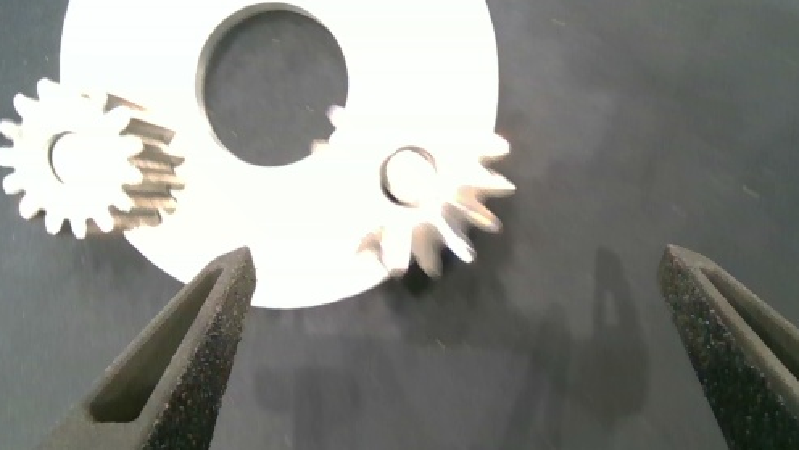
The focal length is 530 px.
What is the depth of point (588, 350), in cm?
17.6
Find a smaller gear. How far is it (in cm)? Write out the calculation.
Pixel: (91, 162)
Opposite edges: (72, 230), (105, 93)
Apparent size = √((105 - 72)² + (230 - 93)²) = 141 px
True size ≈ 3.9 cm
Distance from the camera = focal length × true size / apparent size = 530 × 3.9 / 141 = 14.7 cm
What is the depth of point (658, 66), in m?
0.162
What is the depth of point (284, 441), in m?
0.188
